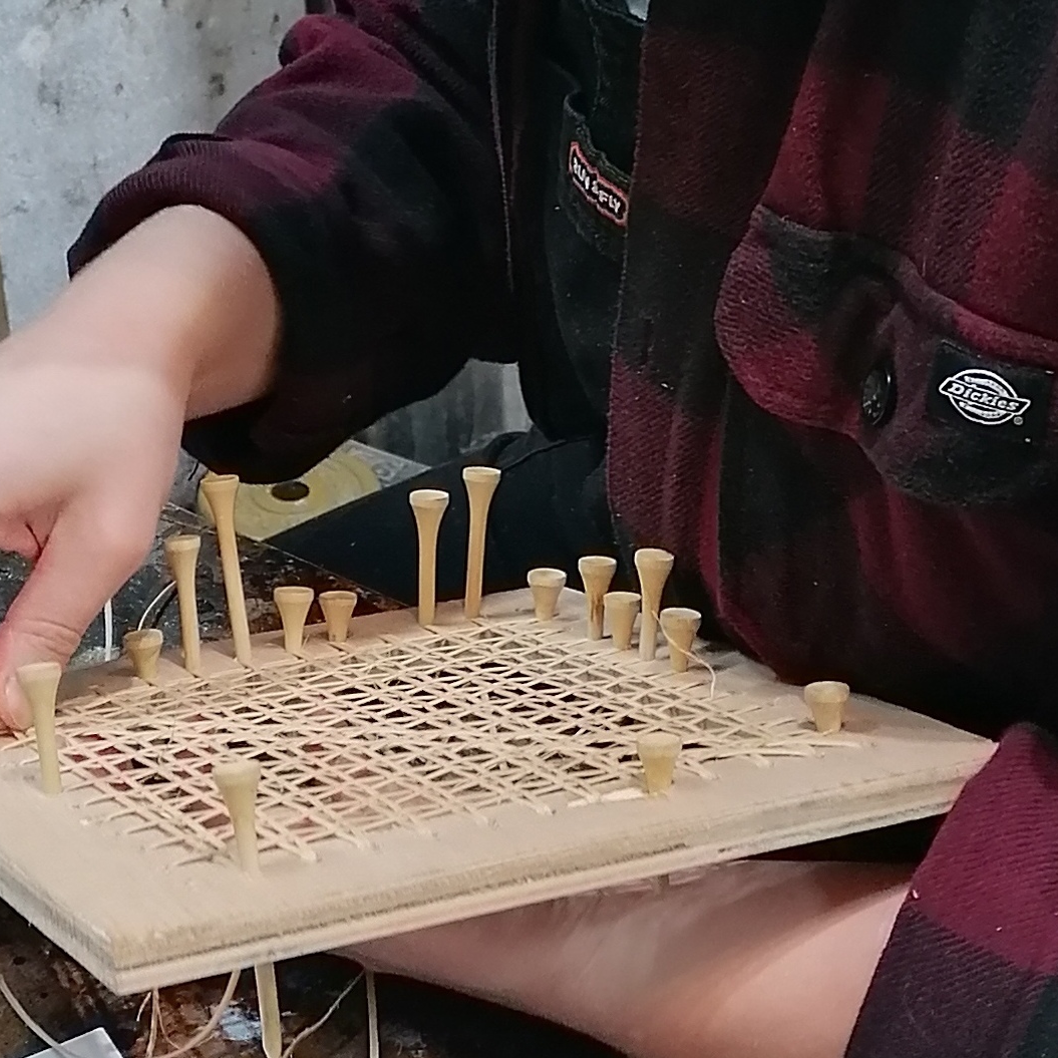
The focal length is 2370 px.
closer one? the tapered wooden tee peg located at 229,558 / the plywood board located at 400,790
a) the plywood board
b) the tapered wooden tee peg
a
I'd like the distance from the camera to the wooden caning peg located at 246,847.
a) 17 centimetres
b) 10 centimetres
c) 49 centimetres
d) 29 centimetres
c
